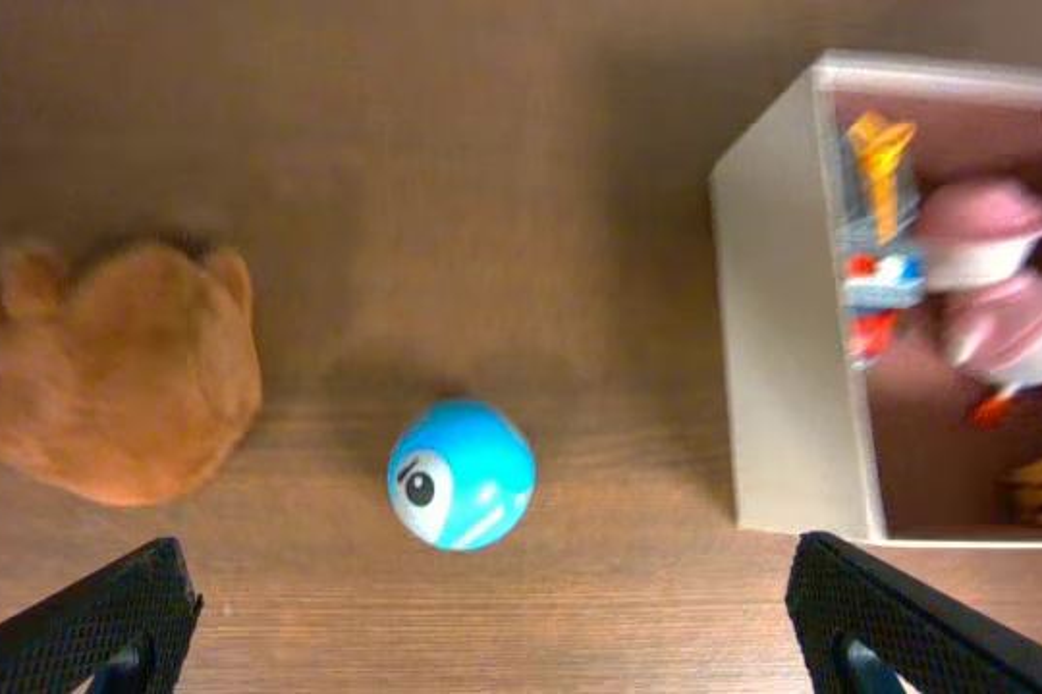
- Someone behind the camera has a finger on the brown plush near (82,376). Should I tell them to slide it right or left to reach the blue ball near (464,473)? Return JSON.
- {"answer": "right"}
- Suppose the brown plush near (82,376) was accidentally set down in the blue ball near (464,473)'s spot. To return it, should it go left or right in this view? Return JSON.
- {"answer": "left"}
